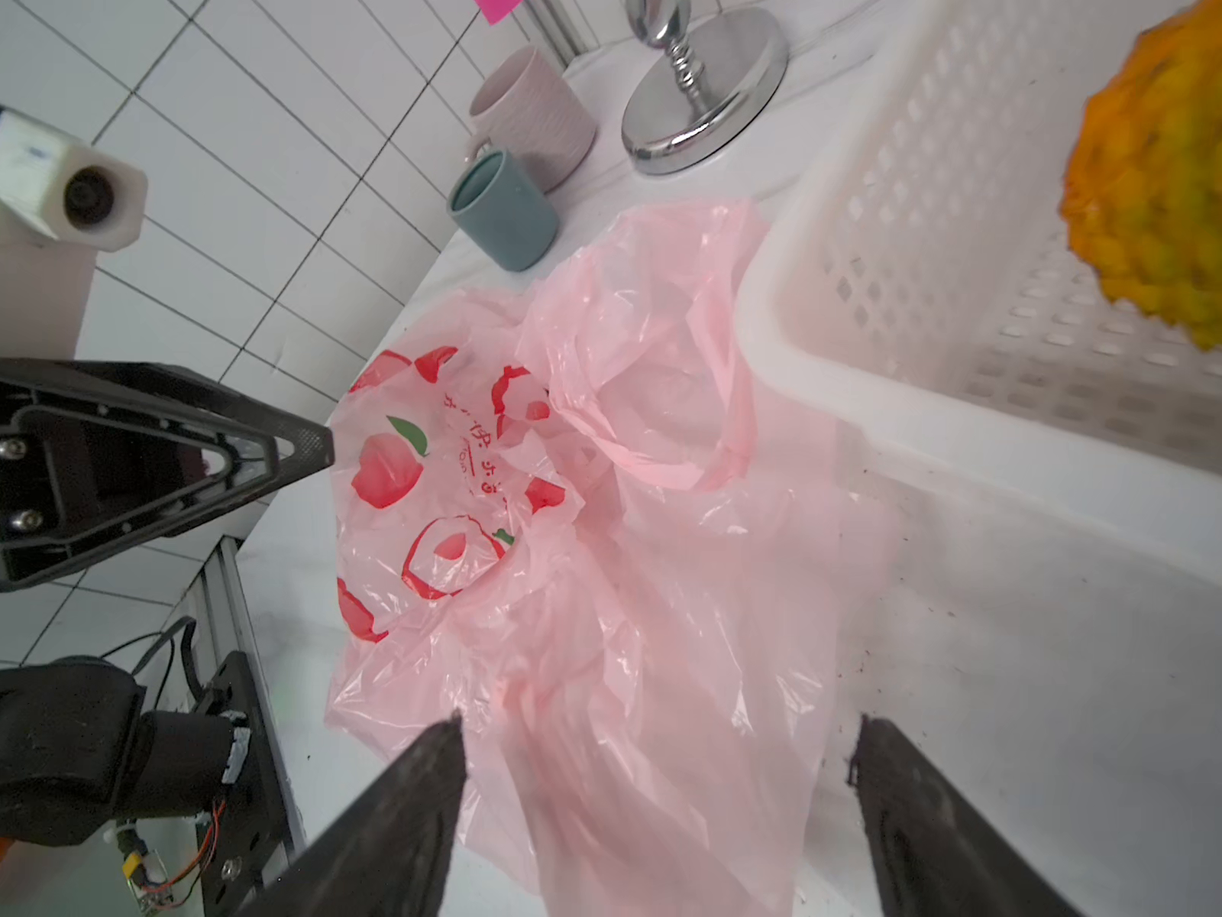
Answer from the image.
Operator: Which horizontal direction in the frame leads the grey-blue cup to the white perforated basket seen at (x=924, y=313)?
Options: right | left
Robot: right
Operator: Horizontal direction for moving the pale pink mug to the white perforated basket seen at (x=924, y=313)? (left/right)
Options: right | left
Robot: right
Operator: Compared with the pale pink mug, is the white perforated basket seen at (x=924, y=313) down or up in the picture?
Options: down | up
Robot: down
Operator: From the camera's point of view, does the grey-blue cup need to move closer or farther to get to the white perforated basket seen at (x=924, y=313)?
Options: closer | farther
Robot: closer
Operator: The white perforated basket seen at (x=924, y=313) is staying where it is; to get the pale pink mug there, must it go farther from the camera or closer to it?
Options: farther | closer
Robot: closer
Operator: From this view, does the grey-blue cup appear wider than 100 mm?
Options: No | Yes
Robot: No
